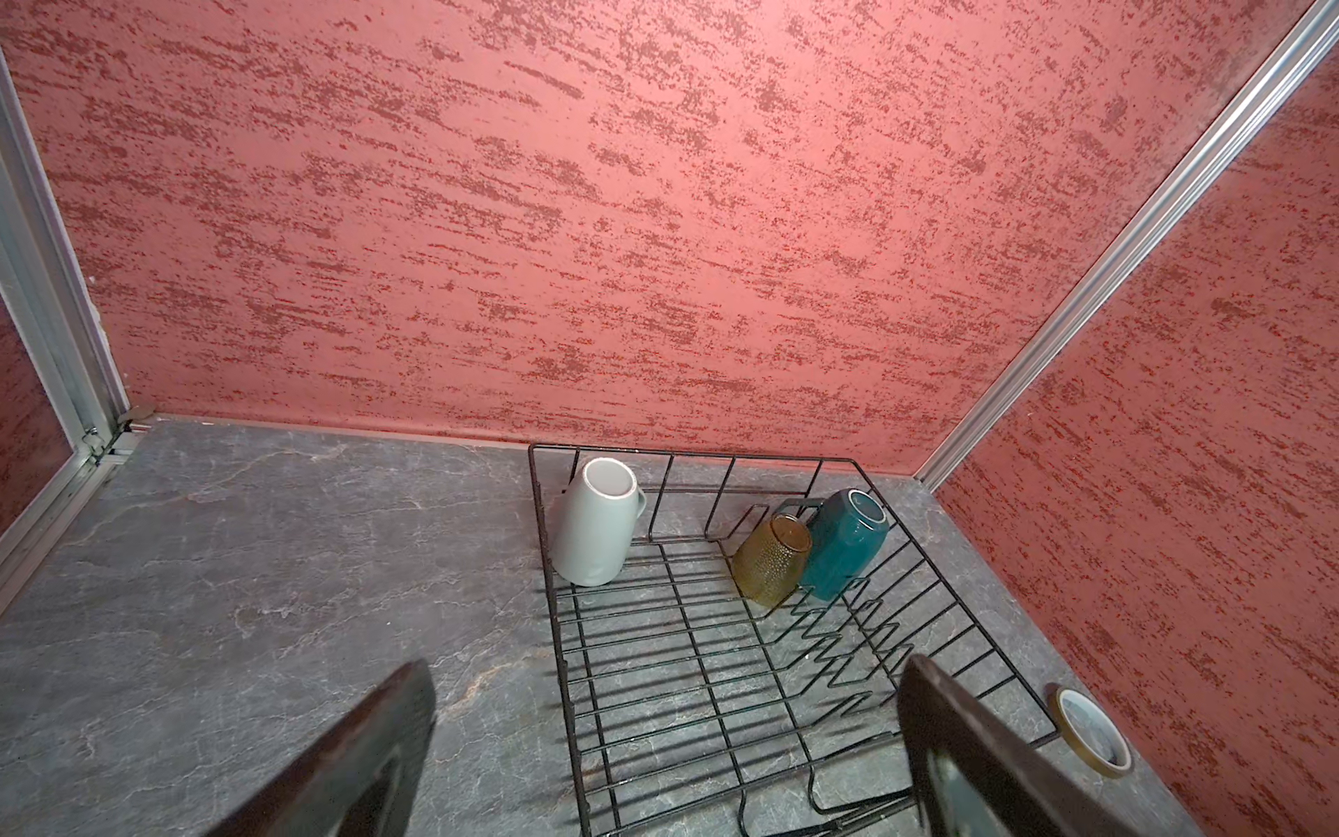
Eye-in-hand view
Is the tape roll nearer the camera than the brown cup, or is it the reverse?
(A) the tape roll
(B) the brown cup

(B)

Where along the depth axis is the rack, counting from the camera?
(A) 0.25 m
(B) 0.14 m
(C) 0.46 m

(C)

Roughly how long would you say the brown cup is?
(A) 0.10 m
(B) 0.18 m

(A)

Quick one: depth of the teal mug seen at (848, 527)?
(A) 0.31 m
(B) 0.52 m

(B)

